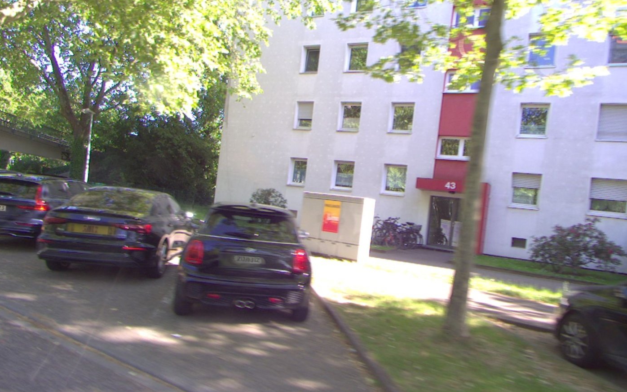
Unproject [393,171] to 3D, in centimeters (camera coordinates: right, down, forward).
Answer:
(374, -109, 2047)

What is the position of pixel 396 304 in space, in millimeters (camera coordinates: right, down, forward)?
(1332, 1653, 6878)

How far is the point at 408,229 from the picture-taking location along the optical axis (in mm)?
19263

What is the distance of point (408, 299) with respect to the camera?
740 centimetres

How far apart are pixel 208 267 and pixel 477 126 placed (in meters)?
3.53

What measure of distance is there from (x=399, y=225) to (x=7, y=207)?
14.6 m

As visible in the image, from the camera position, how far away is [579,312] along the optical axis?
5300mm

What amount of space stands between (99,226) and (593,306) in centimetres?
682

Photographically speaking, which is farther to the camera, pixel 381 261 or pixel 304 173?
pixel 304 173

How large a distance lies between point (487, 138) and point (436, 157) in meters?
14.8

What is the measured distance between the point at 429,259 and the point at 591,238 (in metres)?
5.52

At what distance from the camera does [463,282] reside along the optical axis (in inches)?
193

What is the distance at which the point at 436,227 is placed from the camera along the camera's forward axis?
20637mm

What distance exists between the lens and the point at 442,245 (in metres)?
18.9

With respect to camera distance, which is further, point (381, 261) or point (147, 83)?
point (381, 261)

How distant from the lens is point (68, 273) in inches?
292

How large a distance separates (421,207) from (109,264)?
1464 centimetres

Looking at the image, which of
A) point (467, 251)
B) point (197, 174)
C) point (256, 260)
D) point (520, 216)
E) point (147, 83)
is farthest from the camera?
point (197, 174)

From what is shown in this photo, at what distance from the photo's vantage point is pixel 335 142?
2163 cm

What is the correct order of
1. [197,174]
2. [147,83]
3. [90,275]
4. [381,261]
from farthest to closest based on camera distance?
[197,174] → [381,261] → [147,83] → [90,275]

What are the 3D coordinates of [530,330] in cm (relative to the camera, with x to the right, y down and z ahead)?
(335, 200, 648)

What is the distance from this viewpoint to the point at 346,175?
2164 cm

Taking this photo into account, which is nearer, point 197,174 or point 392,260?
point 392,260
